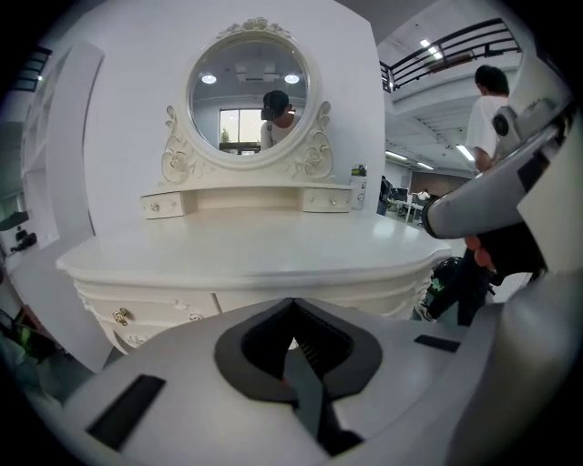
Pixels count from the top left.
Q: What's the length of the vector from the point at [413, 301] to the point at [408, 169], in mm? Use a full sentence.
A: The real-world distance between the point at [413, 301] and the point at [408, 169] is approximately 6303 mm.
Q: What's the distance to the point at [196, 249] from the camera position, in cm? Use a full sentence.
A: The depth of the point at [196, 249] is 18.8 cm.
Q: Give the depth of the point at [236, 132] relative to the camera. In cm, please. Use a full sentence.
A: The z-distance from the camera to the point at [236, 132] is 42.1 cm.
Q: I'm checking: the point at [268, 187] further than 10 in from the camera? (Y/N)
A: Y
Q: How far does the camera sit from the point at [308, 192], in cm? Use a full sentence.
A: The camera is separated from the point at [308, 192] by 40.8 cm.
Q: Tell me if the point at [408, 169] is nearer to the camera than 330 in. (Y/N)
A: Y
